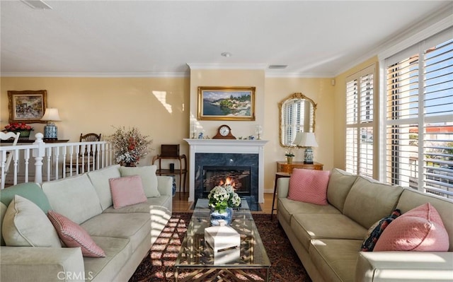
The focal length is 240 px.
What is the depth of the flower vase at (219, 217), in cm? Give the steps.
Opposite edges: (209, 216), (232, 216)
True size ≈ 22.1 cm
Size in pixels = 232 - 209 = 23 px
Depth = focal length · true size / size in pixels = 240 · 22.1 / 23 = 230.6 cm
